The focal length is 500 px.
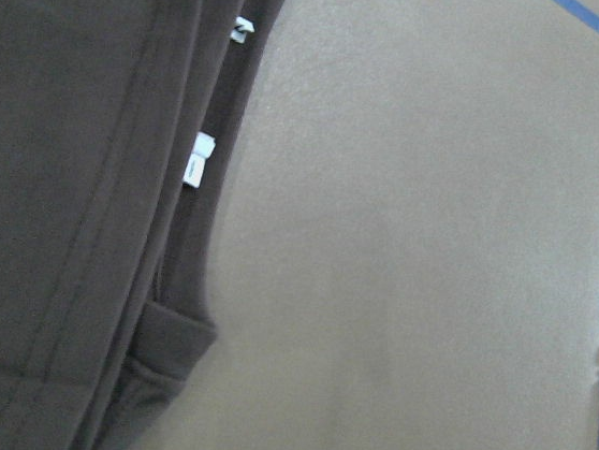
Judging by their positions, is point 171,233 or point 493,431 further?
point 493,431

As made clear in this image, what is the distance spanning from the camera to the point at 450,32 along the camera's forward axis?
0.778 feet

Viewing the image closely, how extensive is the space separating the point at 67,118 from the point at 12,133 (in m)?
0.02

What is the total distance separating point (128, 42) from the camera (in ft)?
0.56

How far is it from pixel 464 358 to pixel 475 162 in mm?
87

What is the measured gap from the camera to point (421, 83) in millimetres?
224

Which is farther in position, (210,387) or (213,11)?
(213,11)

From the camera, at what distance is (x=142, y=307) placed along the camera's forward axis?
15.7 cm

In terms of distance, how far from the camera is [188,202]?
17.0 cm

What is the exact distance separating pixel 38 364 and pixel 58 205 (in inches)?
1.88

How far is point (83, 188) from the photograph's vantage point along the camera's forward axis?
0.16 meters

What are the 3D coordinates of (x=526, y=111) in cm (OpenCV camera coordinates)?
(11.3, -5.7, 25.0)

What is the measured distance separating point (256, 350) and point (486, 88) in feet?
0.55

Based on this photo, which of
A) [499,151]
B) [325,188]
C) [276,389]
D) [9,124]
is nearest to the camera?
[9,124]

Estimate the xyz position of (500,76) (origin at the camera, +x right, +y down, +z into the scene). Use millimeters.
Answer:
(99, -73, 246)

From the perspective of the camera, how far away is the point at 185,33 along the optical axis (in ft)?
0.59

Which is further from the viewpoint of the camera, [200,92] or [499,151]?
[499,151]

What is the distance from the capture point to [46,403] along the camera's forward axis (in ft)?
0.47

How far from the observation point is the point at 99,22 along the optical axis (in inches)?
6.58

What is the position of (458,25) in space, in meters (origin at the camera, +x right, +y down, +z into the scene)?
(0.076, -0.096, 0.240)

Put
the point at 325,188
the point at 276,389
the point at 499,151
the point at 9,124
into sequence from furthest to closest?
the point at 499,151, the point at 325,188, the point at 276,389, the point at 9,124

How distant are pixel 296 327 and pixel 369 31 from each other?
130 millimetres
